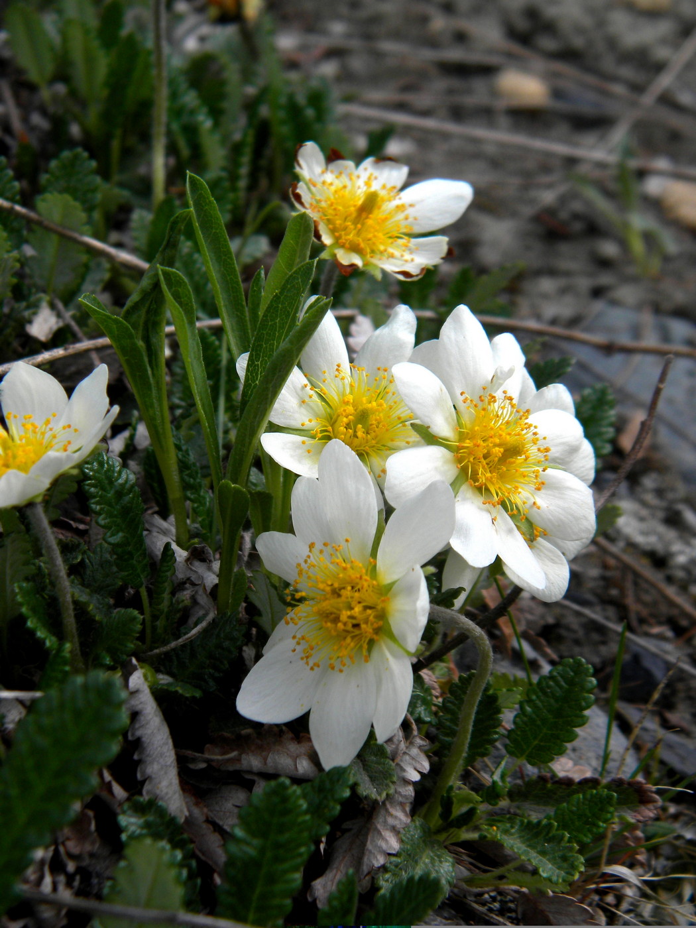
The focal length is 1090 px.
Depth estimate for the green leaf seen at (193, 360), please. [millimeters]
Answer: 118 mm.
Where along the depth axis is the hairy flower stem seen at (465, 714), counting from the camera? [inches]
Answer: 4.5 in.
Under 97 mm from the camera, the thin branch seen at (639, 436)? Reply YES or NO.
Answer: NO.
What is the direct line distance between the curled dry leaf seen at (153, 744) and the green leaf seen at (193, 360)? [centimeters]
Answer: 4.1 cm.
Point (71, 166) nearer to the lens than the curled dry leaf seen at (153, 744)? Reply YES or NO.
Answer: NO.
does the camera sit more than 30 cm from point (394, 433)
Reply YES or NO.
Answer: NO.
